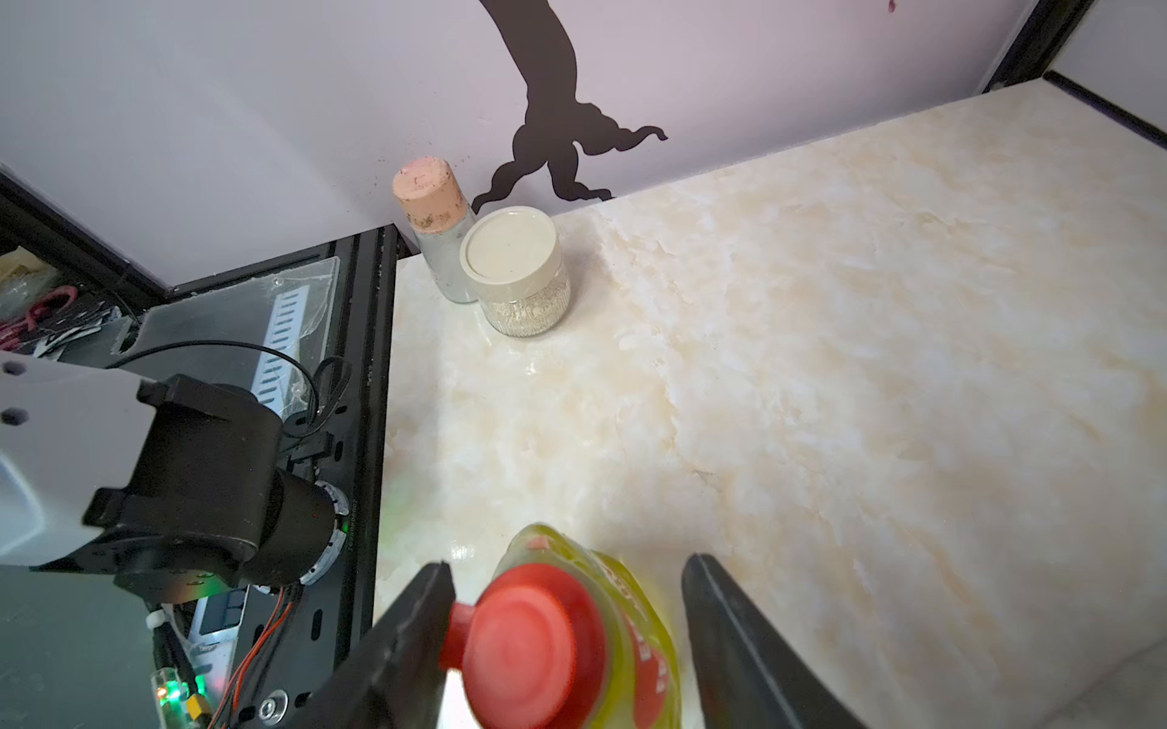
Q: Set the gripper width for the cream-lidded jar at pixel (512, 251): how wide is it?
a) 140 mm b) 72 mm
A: b
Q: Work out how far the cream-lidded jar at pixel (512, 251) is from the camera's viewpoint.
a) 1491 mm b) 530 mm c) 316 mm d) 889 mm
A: c
